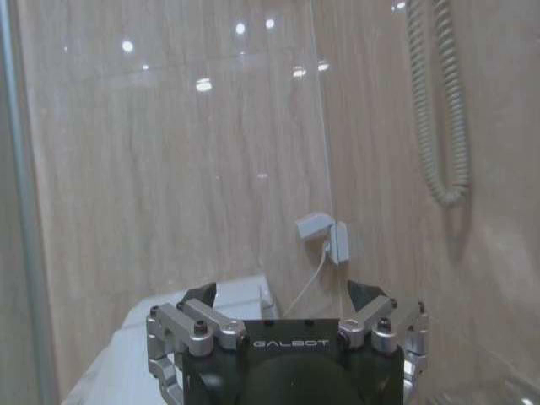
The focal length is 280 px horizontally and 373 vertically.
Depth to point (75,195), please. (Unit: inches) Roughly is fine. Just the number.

36

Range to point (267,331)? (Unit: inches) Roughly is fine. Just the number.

5

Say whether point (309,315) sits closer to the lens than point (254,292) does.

No

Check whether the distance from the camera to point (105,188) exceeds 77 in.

No

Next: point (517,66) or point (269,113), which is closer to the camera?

point (517,66)

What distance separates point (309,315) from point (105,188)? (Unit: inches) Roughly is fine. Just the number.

31

